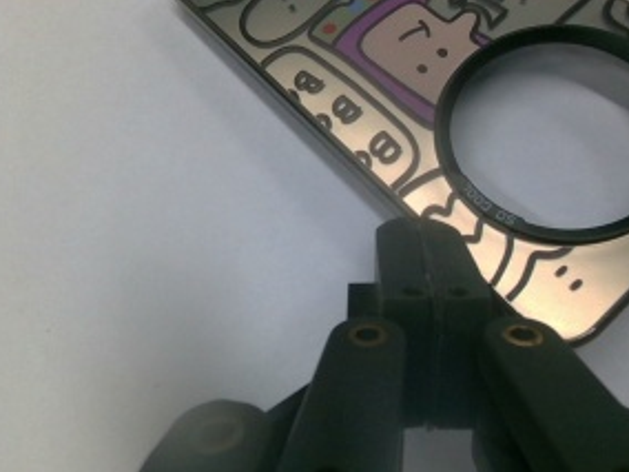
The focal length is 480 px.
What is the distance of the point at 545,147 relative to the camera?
0.341ft

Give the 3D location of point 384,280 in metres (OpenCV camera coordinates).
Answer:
(0.012, 0.007, 0.079)

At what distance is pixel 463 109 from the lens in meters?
0.12

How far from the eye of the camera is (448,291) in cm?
7.5

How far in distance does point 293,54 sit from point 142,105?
5.8 centimetres

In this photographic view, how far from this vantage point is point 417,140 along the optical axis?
0.333 ft

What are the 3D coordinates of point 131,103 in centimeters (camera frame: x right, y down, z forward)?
(-5.6, -4.2, 15.7)

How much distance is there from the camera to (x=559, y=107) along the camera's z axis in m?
0.11

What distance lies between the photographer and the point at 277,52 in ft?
0.41

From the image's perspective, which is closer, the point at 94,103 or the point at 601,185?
the point at 601,185

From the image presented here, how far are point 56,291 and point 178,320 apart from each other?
0.04 m

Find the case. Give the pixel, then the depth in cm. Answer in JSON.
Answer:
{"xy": [368, 63], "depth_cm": 11.3}

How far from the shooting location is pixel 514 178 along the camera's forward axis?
0.339 feet

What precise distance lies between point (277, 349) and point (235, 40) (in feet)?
0.27

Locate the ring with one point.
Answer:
(568,231)

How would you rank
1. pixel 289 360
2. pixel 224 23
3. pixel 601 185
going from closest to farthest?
pixel 601 185 → pixel 289 360 → pixel 224 23

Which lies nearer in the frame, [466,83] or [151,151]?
[466,83]

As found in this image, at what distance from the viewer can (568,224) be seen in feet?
0.31

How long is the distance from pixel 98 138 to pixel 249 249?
0.212 ft
